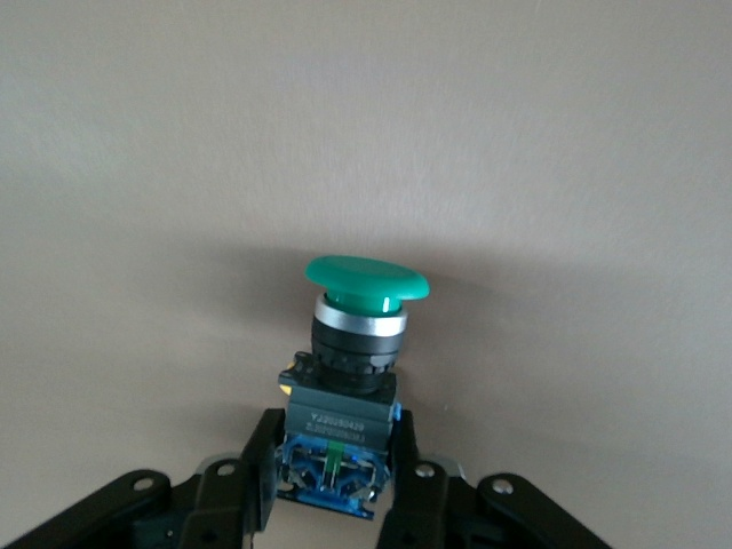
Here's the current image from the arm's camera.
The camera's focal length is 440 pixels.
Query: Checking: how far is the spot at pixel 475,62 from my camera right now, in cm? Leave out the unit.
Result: 15.8
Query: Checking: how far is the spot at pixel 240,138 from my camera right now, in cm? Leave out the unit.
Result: 17.0
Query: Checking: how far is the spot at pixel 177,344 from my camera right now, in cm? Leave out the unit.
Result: 18.1
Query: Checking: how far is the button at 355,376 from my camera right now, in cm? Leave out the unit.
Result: 14.0
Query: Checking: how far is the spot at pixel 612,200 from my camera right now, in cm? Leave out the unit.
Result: 15.8
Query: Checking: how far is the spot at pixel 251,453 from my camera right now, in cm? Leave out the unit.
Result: 12.5
